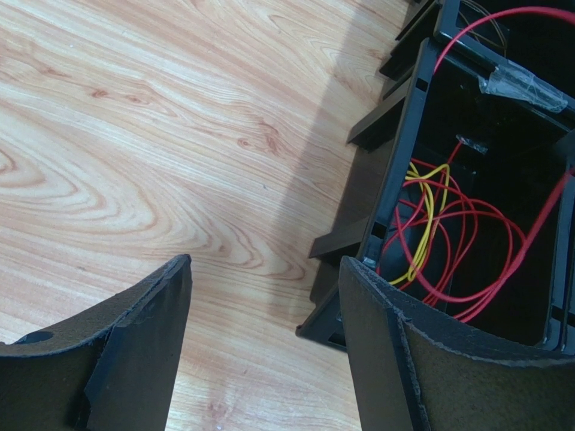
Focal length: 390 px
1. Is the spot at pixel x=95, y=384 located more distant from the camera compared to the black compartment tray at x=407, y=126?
No.
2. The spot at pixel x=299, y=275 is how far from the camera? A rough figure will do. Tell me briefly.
Depth: 255 mm.
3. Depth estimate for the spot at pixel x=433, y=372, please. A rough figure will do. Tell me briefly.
Close to 67 mm.
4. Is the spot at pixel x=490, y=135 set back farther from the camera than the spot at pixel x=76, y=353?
Yes.
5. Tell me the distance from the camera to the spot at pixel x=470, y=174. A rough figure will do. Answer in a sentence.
The camera is 311 mm from the spot at pixel x=470, y=174.
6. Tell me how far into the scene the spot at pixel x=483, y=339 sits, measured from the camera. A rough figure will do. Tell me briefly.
77 mm.
